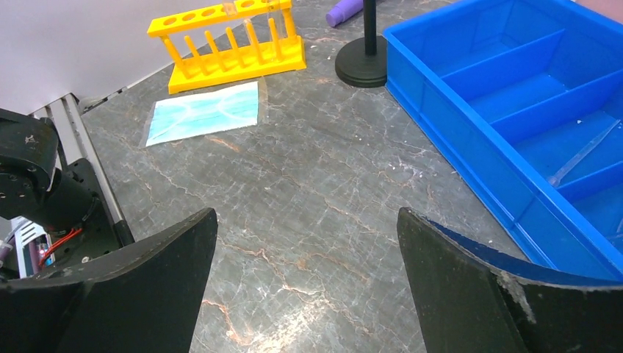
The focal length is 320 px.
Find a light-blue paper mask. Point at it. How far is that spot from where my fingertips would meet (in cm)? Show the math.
Where the fingertips would meet: pixel (306, 213), depth ≈ 15.0 cm
Light-blue paper mask: pixel (204, 113), depth ≈ 48.6 cm
Forward = object depth - fingertip depth = 48.6 - 15.0 = 33.6 cm
Right of the fingertips ≈ -16.0 cm
Down from the fingertips ≈ -11.5 cm
Total distance = √(forward² + right² + down²) = √(33.6² + (-16.0)² + (-11.5)²) = 39.0 cm
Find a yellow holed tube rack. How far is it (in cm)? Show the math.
Location: (241, 62)
Opposite edges: (169, 53), (294, 30)
Size in the image = √((294 - 169)² + (53 - 30)²) = 127 px
Real size ≈ 20.9 cm
Distance = focal length × real size / size in the image = 320 × 20.9 / 127 = 52.7 cm
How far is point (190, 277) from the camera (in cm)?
11.5
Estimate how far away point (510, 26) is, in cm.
42.7
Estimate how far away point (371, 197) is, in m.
0.353
